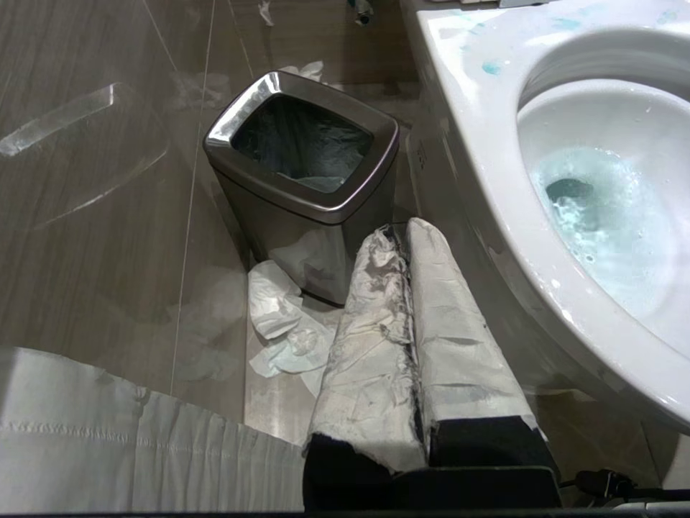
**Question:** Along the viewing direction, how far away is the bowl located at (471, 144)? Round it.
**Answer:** About 0.45m from the camera.

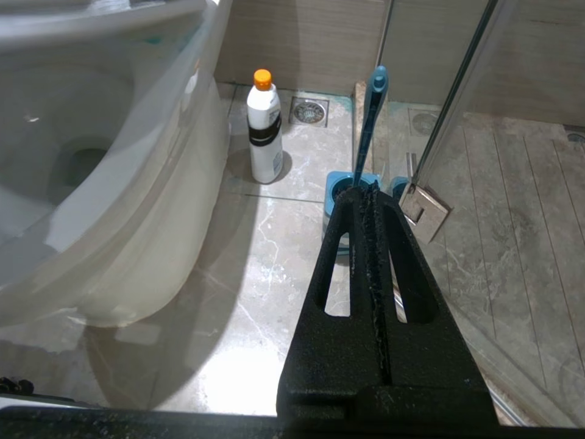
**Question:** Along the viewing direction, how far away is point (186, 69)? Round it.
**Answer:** About 0.53m from the camera.

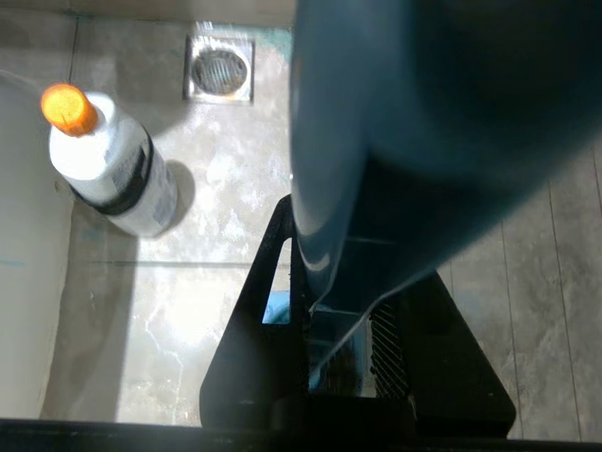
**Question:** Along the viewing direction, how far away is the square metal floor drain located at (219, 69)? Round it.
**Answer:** About 0.59m from the camera.

